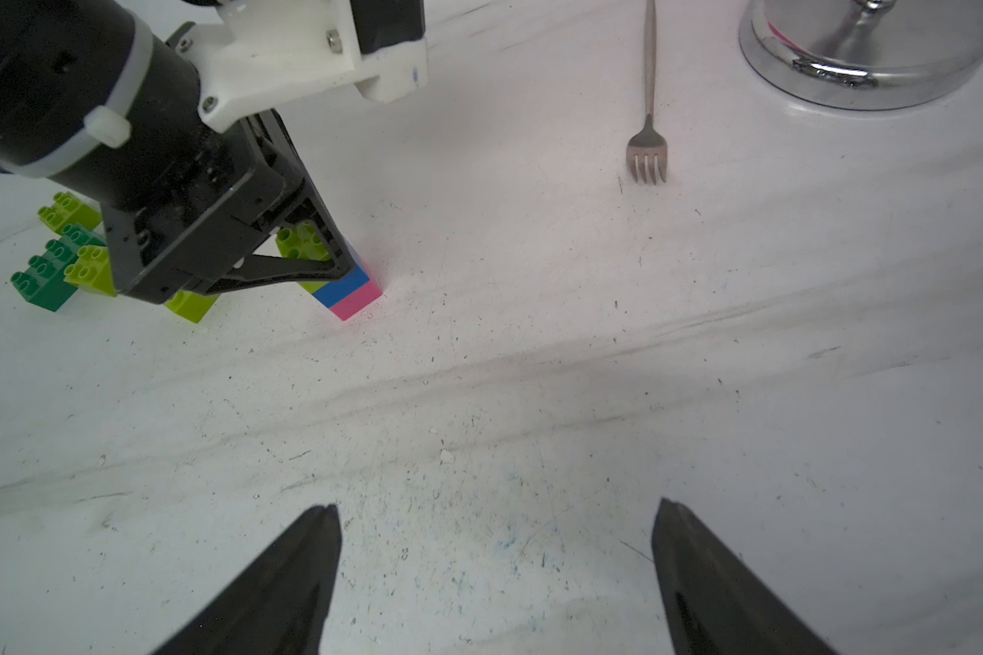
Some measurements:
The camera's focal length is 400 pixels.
fingertip-to-fork near (x=646, y=157) distance ... 256 mm
